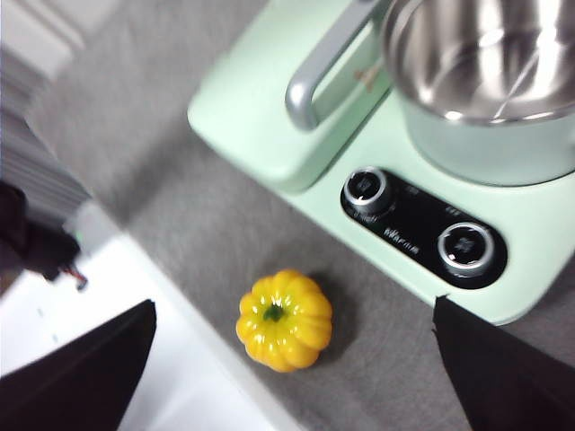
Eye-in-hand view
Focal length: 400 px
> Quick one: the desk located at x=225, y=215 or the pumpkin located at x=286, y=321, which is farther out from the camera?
the desk
